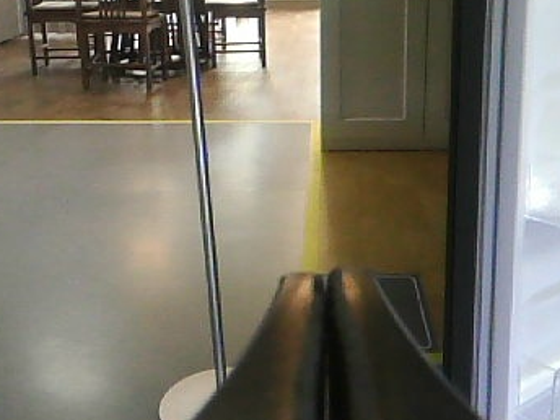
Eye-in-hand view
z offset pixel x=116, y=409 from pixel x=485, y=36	96 cm
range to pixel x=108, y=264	263 cm
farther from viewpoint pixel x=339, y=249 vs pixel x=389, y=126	pixel x=389, y=126
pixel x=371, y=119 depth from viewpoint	365 cm
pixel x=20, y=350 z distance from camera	214 cm
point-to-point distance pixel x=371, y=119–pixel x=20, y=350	201 cm
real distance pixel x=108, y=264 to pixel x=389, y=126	157 cm
